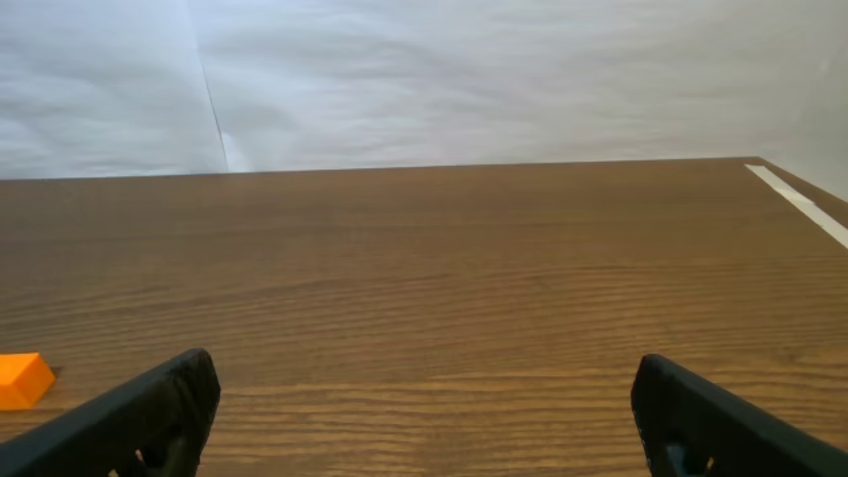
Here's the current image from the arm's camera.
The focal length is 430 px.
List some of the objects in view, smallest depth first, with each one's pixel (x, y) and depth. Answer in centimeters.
1. orange cube: [24, 378]; 28.6 cm
2. white tape strip: [806, 206]; 51.6 cm

